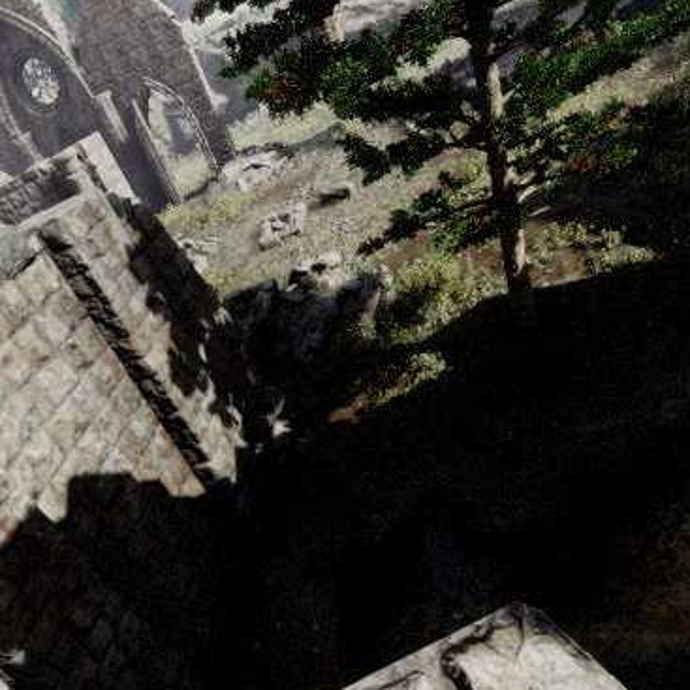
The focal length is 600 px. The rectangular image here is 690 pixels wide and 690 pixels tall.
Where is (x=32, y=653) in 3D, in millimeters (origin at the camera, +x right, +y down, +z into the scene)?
(-2847, 2803, 4863)

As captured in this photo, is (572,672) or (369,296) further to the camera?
(369,296)

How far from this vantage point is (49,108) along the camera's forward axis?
23438 mm

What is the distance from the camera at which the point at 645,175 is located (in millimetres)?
13136

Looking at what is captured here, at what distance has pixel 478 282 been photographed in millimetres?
12873

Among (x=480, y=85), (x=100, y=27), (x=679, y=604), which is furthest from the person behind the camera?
(x=100, y=27)

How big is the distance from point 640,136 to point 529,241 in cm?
606

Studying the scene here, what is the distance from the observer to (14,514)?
5167 millimetres

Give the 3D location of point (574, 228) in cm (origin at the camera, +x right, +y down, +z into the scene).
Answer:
(444, -215, 1294)

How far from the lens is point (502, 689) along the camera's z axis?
1351 millimetres

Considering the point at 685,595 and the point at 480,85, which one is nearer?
the point at 685,595

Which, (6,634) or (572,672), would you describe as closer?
(572,672)

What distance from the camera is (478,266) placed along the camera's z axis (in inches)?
515

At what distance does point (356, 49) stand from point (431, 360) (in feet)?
19.9

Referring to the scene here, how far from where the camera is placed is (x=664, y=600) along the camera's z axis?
6925mm

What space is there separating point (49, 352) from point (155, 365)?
63.8 inches

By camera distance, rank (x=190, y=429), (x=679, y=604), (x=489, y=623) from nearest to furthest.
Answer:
(x=489, y=623), (x=679, y=604), (x=190, y=429)

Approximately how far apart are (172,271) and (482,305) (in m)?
5.90

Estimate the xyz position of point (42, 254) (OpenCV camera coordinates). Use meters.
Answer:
(-3.72, -1.07, 7.29)

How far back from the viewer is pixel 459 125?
709 inches

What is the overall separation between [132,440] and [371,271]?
26.9 ft

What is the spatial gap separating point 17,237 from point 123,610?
14.5 feet

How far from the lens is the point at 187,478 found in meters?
8.96
